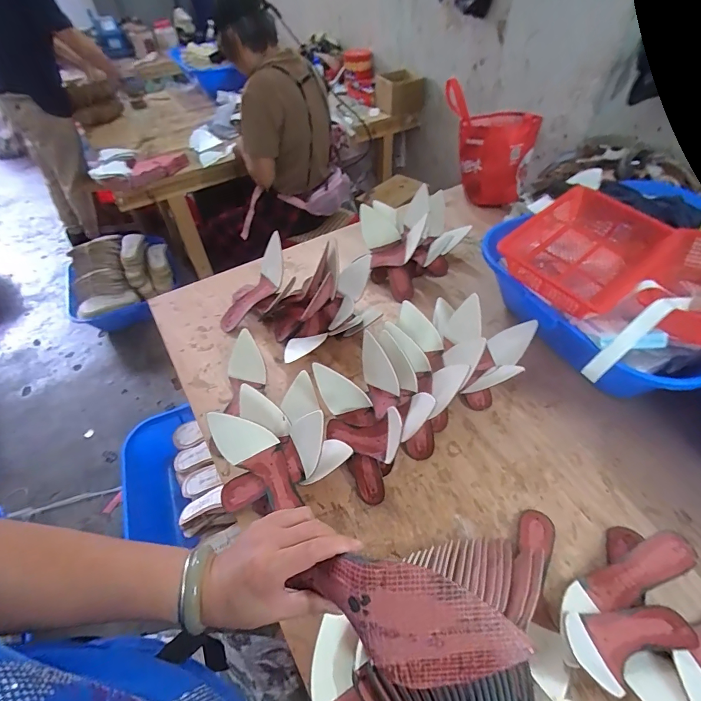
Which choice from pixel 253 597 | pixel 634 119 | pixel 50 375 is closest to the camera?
pixel 253 597

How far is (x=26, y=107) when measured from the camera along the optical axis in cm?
182.2

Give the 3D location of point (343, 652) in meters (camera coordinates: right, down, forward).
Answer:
(-0.010, 0.407, 0.529)

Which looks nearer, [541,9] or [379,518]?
[379,518]

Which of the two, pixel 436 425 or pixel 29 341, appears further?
pixel 29 341

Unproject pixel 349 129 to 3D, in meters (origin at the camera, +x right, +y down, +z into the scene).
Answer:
(-0.007, -1.089, 1.933)

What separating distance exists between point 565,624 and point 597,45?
1.50 m

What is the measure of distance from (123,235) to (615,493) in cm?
233.7

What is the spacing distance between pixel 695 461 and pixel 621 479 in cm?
14.4

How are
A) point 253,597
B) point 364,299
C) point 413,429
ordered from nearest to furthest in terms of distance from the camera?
point 253,597 < point 413,429 < point 364,299

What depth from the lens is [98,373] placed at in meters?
1.88

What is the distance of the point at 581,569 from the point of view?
610 mm

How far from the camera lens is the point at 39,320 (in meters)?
2.13

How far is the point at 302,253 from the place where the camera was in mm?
1218

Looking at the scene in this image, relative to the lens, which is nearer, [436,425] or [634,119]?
[436,425]

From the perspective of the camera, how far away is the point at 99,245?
6.297 feet

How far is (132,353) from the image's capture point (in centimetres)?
193.0

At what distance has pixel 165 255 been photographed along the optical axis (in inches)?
82.28

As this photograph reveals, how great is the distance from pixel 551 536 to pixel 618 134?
132.2 cm

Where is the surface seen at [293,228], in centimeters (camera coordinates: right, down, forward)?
(-23.4, -50.0, 161.5)

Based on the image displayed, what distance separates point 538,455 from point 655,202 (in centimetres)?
62.1

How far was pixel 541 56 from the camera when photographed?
1.36 metres

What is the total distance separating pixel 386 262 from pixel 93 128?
1902mm
